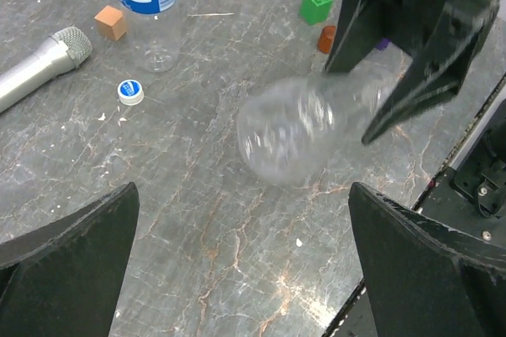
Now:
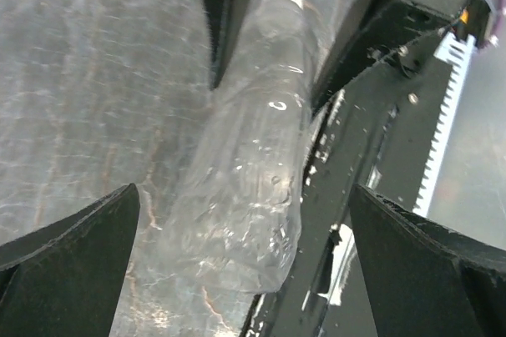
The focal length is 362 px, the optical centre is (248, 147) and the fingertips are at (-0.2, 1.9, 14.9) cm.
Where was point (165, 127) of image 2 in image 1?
[267, 192]
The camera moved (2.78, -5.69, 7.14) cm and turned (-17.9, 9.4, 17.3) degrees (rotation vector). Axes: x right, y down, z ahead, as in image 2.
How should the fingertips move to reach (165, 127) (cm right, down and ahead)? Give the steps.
Same point in image 1: (267, 192)
Lens distortion: small
Without the rotation = (267, 192) rotated by (17.9, -9.4, -17.3) degrees = (203, 81)
Shift in y = 81 - 127 = -46 px
Pixels from centre = 81 - 147 = -66 px
Depth = (focal length * move down - pixels from centre * move ahead) / shift = (362 * (-5.69) - (-66) * 7.14) / (-46) = (-2059.78 - (-471.24)) / (-46) = -1588.54 / (-46) = 34.5 cm
Right of the camera = (x - centre x) * depth / focal length = (165 - 248) * 34.5 / 362 = -7.9 cm
Down from the camera = (y - centre y) * depth / focal length = (127 - 147) * 34.5 / 362 = -1.9 cm
From the fingertips = (right, down, depth) - fingertips = (-7.9, -1.9, 34.5) - (-0.2, 1.9, 14.9) = (-7.7, -3.8, 19.6) cm
Would the fingertips close on that exact spot? no
